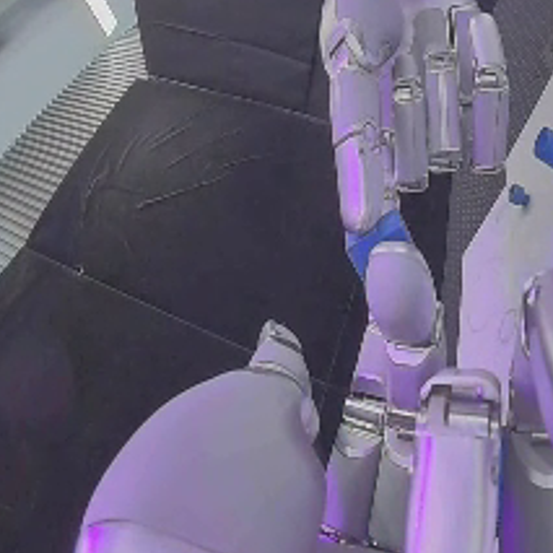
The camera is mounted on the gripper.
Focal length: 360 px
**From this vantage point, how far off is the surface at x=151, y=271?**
101.1 cm

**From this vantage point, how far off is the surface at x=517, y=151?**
27.3 cm

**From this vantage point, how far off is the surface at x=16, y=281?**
96.1 cm

